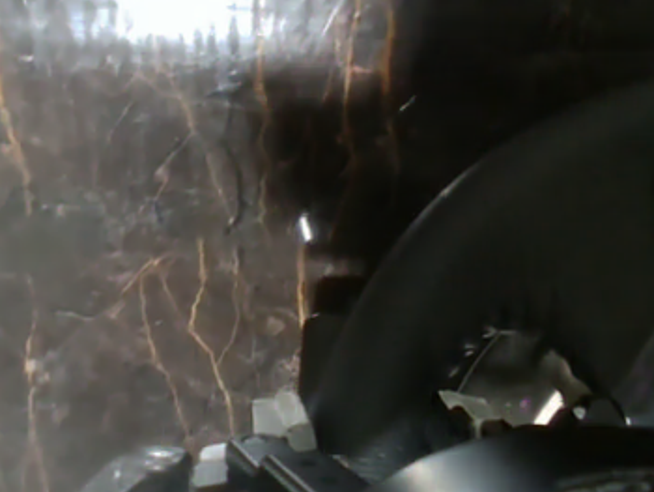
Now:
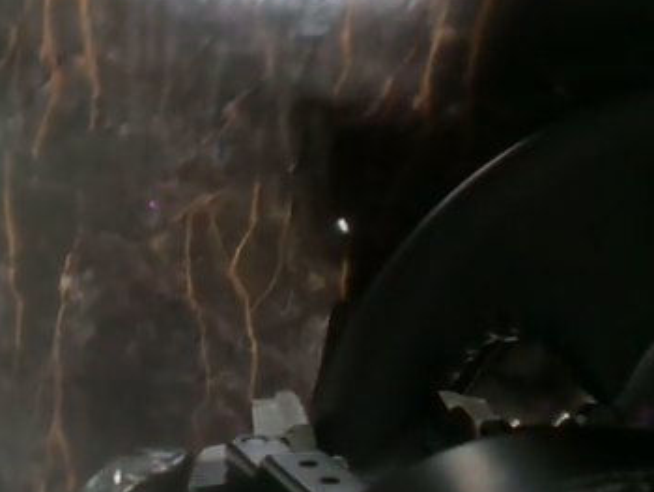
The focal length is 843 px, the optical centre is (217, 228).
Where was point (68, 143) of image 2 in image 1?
[8, 230]
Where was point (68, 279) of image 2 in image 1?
[32, 363]
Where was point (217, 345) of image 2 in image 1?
[191, 402]
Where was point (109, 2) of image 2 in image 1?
[24, 89]
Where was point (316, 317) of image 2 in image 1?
[282, 359]
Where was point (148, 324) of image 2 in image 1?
[119, 393]
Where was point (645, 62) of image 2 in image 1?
[553, 67]
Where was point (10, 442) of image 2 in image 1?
out of view
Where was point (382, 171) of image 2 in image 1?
[319, 209]
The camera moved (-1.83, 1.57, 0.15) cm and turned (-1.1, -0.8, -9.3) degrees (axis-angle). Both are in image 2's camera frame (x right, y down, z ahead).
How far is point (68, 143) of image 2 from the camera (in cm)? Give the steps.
Match in image 1: (8, 230)
Lens distortion: small
Corrected for the turn = (8, 230) rotated by (1.1, 0.8, 9.3) degrees = (24, 181)
Disparity in x = 24 - 68 = -44 px
Pixels from centre = 24 - 217 = -193 px
Depth = (focal length × move right - pixels from centre × move ahead) / disparity = (843 × (-1.83) - (-193) × 0.15) / (-44) = (-1542.69 - (-28.95)) / (-44) = -1513.74 / (-44) = 34.4 cm
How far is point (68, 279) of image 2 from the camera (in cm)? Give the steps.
Match in image 1: (32, 363)
Lens distortion: small
Corrected for the turn = (32, 363) rotated by (1.1, 0.8, 9.3) degrees = (27, 316)
Disparity in x = 27 - 68 = -41 px
Pixels from centre = 27 - 217 = -190 px
Depth = (focal length × move right - pixels from centre × move ahead) / disparity = (843 × (-1.83) - (-190) × 0.15) / (-41) = (-1542.69 - (-28.5)) / (-41) = -1514.19 / (-41) = 36.9 cm
